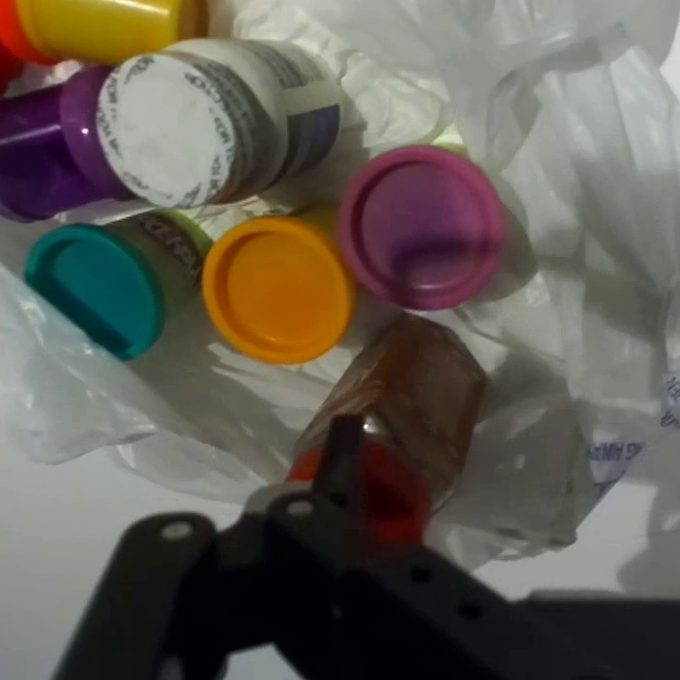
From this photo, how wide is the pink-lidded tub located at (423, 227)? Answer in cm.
5.2
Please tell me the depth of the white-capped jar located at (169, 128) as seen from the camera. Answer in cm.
18.1
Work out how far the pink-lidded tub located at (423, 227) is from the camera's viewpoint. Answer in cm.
21.2
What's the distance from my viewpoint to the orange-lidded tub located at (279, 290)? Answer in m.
0.233
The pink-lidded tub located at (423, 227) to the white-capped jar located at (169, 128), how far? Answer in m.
0.076
